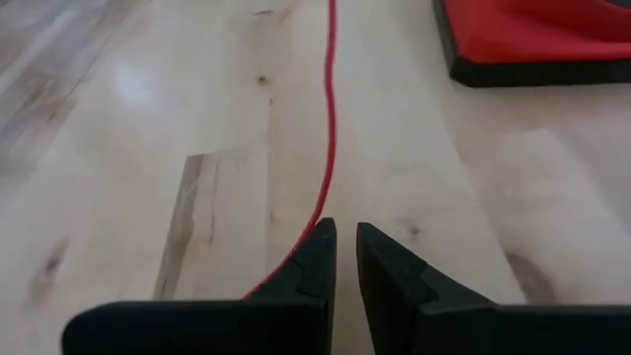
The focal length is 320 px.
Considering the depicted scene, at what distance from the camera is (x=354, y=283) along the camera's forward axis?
11.4cm

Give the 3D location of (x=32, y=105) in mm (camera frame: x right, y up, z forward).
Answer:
(-197, 51, 219)

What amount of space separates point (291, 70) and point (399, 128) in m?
0.085

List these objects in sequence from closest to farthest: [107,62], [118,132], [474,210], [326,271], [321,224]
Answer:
1. [326,271]
2. [321,224]
3. [474,210]
4. [118,132]
5. [107,62]

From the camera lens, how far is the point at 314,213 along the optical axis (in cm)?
13.5

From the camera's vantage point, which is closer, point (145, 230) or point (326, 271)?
point (326, 271)

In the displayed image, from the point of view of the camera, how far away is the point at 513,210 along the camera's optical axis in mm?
124

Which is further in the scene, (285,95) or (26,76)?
(26,76)

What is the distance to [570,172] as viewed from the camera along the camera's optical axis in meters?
0.131

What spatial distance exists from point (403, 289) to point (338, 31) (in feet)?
0.673

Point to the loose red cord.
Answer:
(331, 148)

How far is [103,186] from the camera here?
161mm

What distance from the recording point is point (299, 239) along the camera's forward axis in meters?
0.128

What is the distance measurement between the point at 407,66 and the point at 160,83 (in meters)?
0.162

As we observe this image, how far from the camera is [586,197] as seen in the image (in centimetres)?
12.3

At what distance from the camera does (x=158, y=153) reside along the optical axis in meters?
0.171

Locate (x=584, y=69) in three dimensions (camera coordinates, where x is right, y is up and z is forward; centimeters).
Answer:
(13.1, 5.4, 15.5)
